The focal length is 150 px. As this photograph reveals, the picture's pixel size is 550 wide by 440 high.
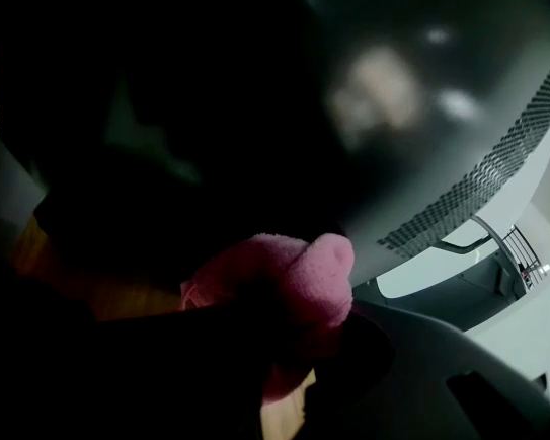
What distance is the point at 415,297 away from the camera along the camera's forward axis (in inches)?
24.46

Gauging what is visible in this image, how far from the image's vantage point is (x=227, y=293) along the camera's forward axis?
0.351 feet

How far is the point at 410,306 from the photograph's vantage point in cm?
61.9

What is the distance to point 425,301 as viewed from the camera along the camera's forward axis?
558 millimetres

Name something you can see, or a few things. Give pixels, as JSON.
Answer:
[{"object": "dark glossy fridge wall", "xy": [172, 81]}]
